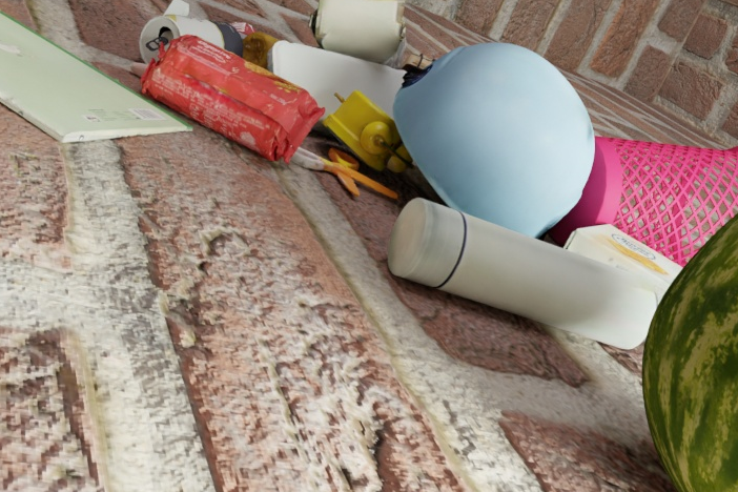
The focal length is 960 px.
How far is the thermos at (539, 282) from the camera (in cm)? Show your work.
Edge pixels: (391, 231), (652, 318)
True size across the view ≈ 22.8 cm
Size in the image = √((652 - 391)² + (318 - 231)²) = 275 px
Distance = focal length · true size / size in the image = 960 · 22.8 / 275 = 79.6 cm
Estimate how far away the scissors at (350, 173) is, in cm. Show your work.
Edge pixels: (300, 147), (394, 199)
True size across the view ≈ 10.6 cm
Size in the image = √((394 - 300)² + (199 - 147)²) = 107 px
Distance = focal length · true size / size in the image = 960 · 10.6 / 107 = 95.1 cm
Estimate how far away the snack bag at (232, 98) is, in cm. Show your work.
Edge pixels: (156, 56), (307, 136)
True size across the view ≈ 16.0 cm
Size in the image = √((307 - 156)² + (136 - 56)²) = 171 px
Distance = focal length · true size / size in the image = 960 · 16.0 / 171 = 89.8 cm
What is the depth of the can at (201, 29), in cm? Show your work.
Edge pixels: (138, 43), (241, 35)
True size across the view ≈ 11.2 cm
Size in the image = √((241 - 138)² + (43 - 35)²) = 103 px
Distance = focal length · true size / size in the image = 960 · 11.2 / 103 = 104.4 cm
